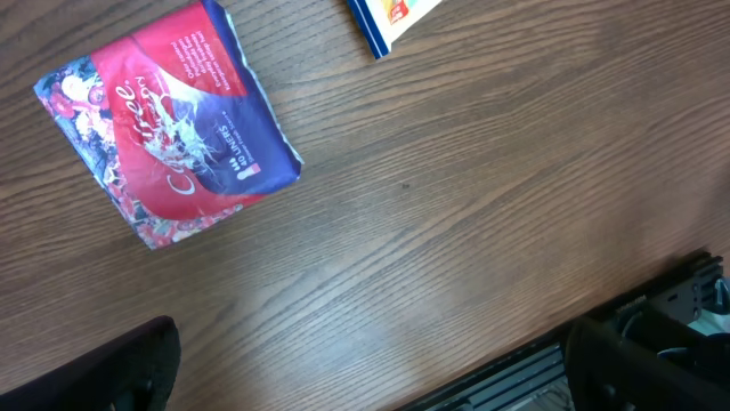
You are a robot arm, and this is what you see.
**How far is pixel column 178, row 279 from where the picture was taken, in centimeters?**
That's 32.0 cm.

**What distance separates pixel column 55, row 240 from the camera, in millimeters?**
Looks like 287 mm.

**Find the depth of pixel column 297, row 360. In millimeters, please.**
About 371 mm from the camera.

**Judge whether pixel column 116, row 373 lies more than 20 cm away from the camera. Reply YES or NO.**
NO

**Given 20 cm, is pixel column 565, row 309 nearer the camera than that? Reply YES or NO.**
NO

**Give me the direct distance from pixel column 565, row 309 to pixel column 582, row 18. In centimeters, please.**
They're about 32.3 cm apart.

